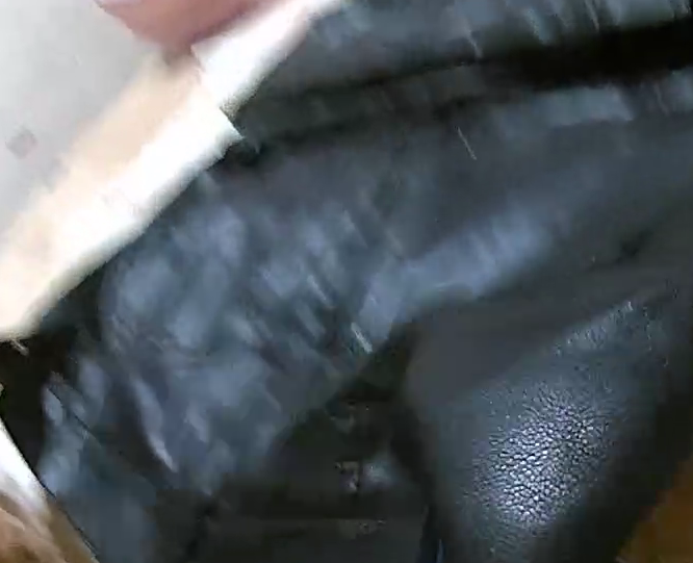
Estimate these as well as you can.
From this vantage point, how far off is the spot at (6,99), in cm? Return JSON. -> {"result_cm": 221.1}
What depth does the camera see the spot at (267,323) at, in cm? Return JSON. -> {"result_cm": 27.8}
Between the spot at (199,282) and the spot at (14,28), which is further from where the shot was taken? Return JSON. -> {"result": "spot at (14,28)"}
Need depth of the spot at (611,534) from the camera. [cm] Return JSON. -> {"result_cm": 7.5}
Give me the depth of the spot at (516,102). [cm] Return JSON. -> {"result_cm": 28.4}
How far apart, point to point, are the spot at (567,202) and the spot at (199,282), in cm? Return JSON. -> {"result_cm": 19.7}
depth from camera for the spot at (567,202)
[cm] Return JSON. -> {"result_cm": 21.9}
